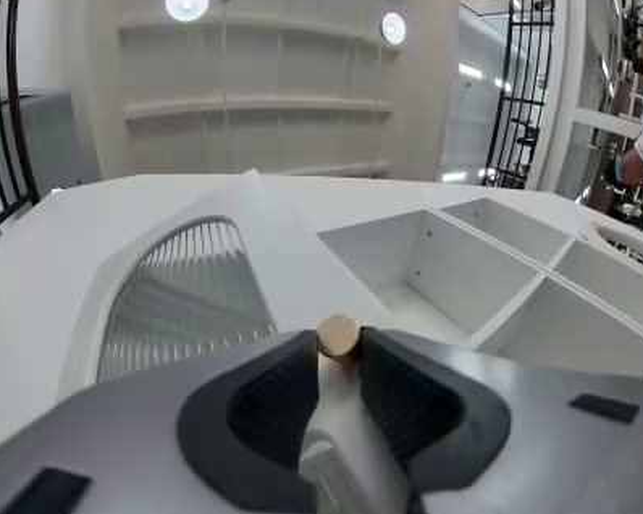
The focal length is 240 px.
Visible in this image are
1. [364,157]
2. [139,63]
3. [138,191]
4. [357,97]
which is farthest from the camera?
[364,157]

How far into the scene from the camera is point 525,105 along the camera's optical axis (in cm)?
313.0

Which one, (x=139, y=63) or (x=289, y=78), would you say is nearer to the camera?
(x=139, y=63)

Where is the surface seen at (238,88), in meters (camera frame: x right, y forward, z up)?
(-1.461, 3.378, 2.794)

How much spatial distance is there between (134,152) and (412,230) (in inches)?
181.09

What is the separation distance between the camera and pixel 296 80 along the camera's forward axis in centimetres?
365.4

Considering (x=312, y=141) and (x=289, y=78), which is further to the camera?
(x=312, y=141)

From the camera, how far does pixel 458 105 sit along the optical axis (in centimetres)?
416.0

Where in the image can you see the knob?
(338, 337)

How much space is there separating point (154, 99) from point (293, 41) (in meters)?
2.566

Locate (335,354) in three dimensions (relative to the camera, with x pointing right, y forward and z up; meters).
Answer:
(0.006, 0.116, -0.047)

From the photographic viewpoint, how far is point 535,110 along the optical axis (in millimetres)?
3016

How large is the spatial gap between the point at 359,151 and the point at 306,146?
1282mm

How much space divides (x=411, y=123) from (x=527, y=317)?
5418mm

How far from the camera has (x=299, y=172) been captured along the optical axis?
4688 millimetres

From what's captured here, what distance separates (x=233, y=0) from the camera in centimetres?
234.1

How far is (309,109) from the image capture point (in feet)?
13.309

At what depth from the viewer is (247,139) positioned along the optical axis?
12.907 ft
